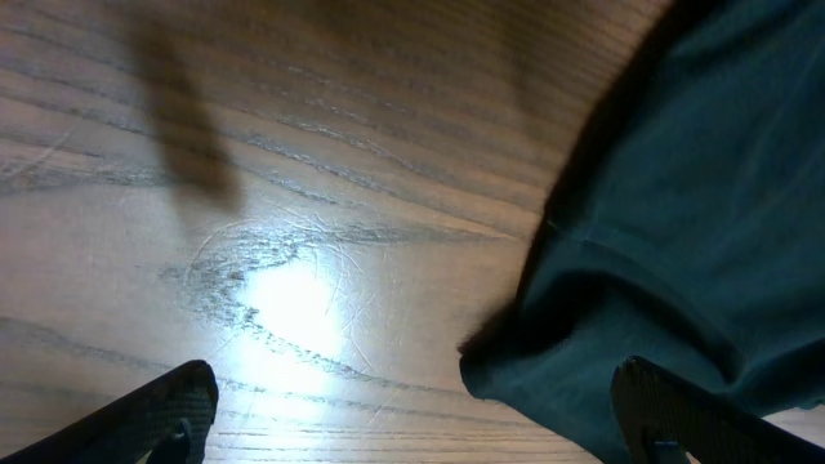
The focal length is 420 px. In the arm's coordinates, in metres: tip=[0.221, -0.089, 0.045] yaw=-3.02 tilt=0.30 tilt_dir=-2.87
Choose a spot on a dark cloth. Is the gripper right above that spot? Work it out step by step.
Dark cloth: pixel (677, 281)
Spot straight below the gripper: (365, 265)
Gap right in the image ~ 0.142 m
Gap up in the image ~ -0.026 m
Image right, in the arm's axes = (cos(yaw), sin(yaw)) = (cos(-3.02), sin(-3.02)) = (-0.993, -0.121)
Image up, in the arm's axes = (-sin(yaw), cos(yaw)) = (0.121, -0.993)
Move = gap right * image right + gap up * image up = 0.142 * (-0.993, -0.121) + (-0.026) * (0.121, -0.993) = (-0.144, 0.009) m
Target = tip + move = (0.221, -0.089) + (-0.144, 0.009) = (0.077, -0.080) m
Distance to move = sqrt((-0.144)**2 + 0.009**2) = 0.144 m
Lined up (within 0.02 m)? 0.144 >= 0.02, so no
